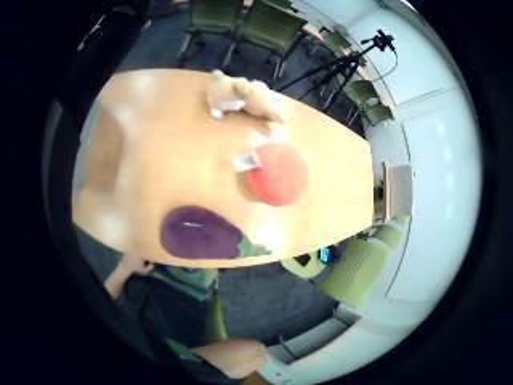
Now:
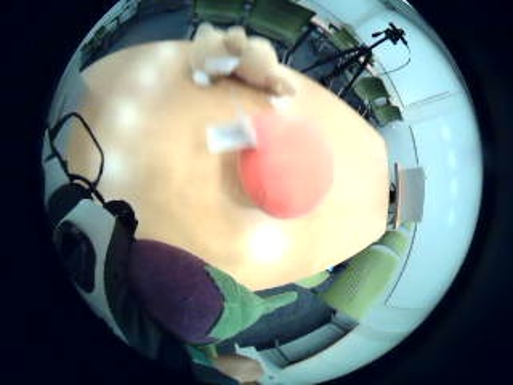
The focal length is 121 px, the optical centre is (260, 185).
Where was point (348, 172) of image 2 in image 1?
[331, 175]
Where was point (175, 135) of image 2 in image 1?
[204, 156]
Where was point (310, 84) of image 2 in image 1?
[300, 104]
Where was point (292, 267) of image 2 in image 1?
[287, 246]
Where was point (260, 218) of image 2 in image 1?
[264, 208]
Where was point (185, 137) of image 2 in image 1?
[211, 157]
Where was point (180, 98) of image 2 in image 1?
[203, 127]
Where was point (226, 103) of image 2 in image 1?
[237, 131]
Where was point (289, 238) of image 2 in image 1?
[283, 224]
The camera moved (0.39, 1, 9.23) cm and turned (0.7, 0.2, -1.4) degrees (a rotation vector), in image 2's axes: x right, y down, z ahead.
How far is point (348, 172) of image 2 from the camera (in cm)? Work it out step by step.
Same point in image 1: (331, 175)
Lens distortion: too large to triangulate
Depth by eye ≈ 26.1 cm
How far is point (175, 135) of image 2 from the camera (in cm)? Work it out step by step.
Same point in image 1: (204, 156)
Lens distortion: too large to triangulate
Depth by eye ≈ 13.8 cm
